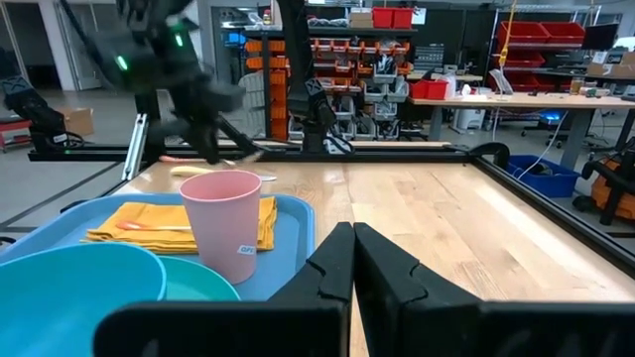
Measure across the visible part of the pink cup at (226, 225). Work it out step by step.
Real size ~ 6.3 cm
Endpoints: (190, 223), (257, 228)
Size in the image = sqrt((257 - 190)**2 + (228 - 223)**2) = 67 px
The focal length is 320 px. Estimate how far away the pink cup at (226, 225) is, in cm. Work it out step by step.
Distance from the camera = focal length * real size / size in the image = 320 * 6.3 / 67 = 30.1 cm
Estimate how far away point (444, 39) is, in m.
3.441
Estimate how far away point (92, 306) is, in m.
0.256
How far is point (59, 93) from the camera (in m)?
4.806
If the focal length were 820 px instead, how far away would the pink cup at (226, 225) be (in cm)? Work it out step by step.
Distance from the camera = focal length * real size / size in the image = 820 * 6.3 / 67 = 77.1 cm
